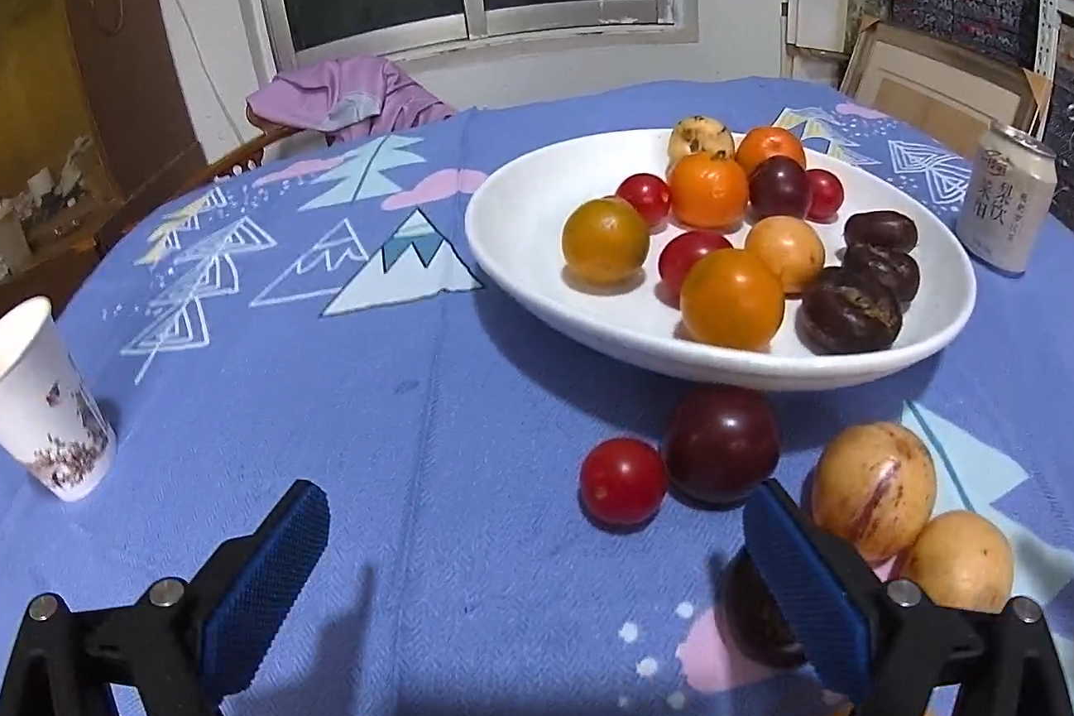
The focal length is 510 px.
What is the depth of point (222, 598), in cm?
6.4
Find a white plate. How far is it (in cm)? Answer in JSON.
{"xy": [527, 213], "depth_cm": 26.9}
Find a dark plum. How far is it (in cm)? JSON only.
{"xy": [721, 444], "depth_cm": 14.3}
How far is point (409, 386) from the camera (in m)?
0.210
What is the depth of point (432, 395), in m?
0.205
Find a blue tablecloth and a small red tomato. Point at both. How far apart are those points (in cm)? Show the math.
Blue tablecloth: at (378, 379), depth ≈ 21.6 cm
Small red tomato: at (623, 480), depth ≈ 14.1 cm
Difference across the image ≈ 9.7 cm
Depth difference = 21.6 - 14.1 = 7.5 cm
Total distance = √(difference across the image² + depth difference²) = √(9.7² + 7.5²) = 12.3 cm
